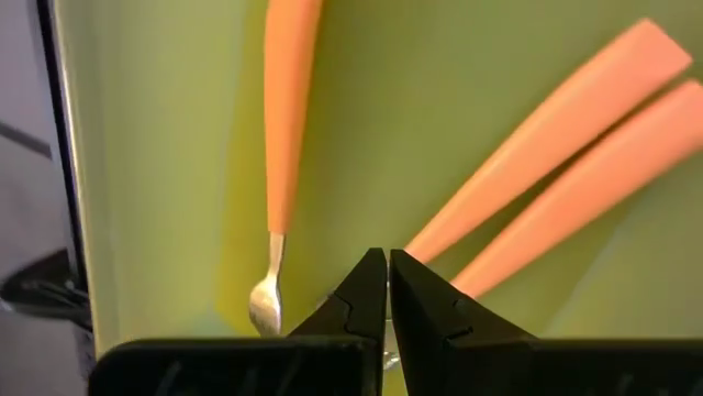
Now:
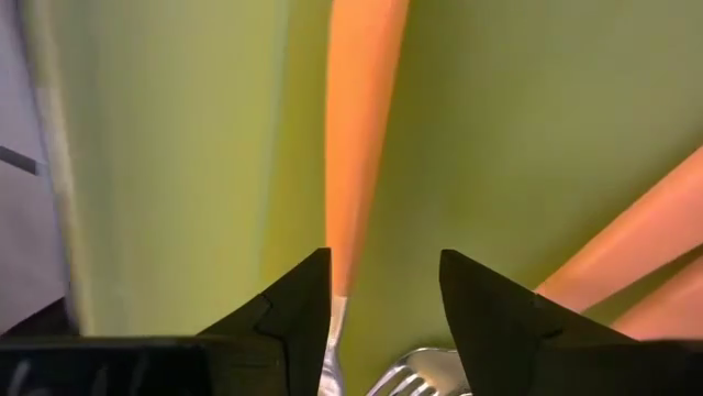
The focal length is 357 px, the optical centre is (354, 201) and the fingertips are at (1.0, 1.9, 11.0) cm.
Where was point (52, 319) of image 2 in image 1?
[54, 266]
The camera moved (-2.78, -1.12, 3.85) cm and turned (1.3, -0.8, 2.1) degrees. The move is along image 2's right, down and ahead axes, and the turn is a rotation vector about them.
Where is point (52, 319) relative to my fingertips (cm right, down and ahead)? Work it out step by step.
In image 1: (54, 266)
Lens distortion: small
With the camera's turn undone = (54, 266) rotated by (-1.3, 0.8, -2.1) degrees = (64, 284)
Shift in y = 284 - 319 = -35 px
Pixels from centre = 284 - 201 = 83 px
Depth = (focal length * move down - pixels from centre * move ahead) / shift = (357 * (-1.12) - 83 * 3.85) / (-35) = (-399.84 - 319.55) / (-35) = -719.39 / (-35) = 20.6 cm
Right of the camera ≈ -17.7 cm
Down from the camera ≈ 6.9 cm
From the fingertips = (right, down, depth) - fingertips = (-17.7, 6.9, 20.6) - (1.0, 1.9, 11.0) = (-18.7, 5.0, 9.6) cm
Between the fingers? no
